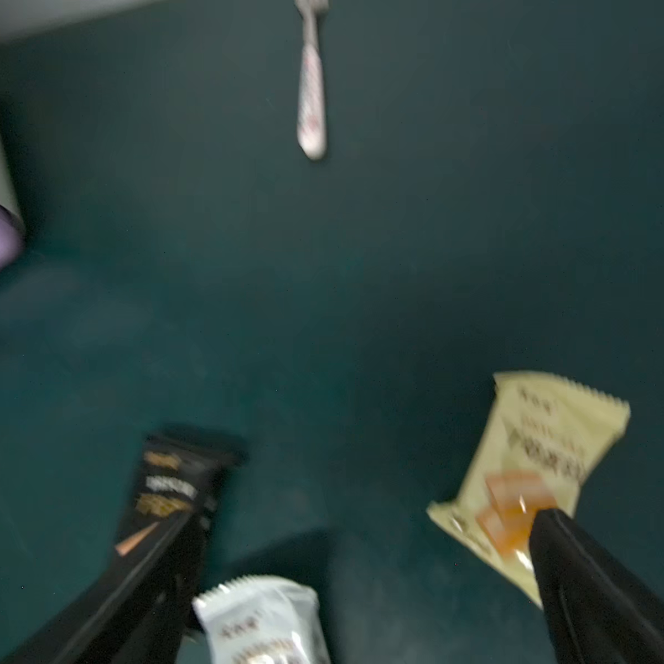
Operator: For the pale yellow packet at (545, 437), what's the left/right correction for the gripper? Give it in centimetres. Roughly is fine.
Robot: right by 9
Operator: How far are the pincers' tips from the white packet at (257, 615)? Give it in centimetres. Roughly is fine. Number only.
Robot: 10
Operator: What is the remaining forward travel for the fingers to reach the pale yellow packet at (545, 437)? Give it in centimetres. Roughly is fine. Number only.
Robot: 7
Operator: how far in front of the tool tip is the black packet at (170, 488), along the approach
Give it in centimetres. Roughly is fine. Number only.
Robot: 7
Operator: Which way is the black packet at (170, 488) from the fingertips, left or right, and how far? Give it in centimetres. Roughly is fine.
Robot: left by 9
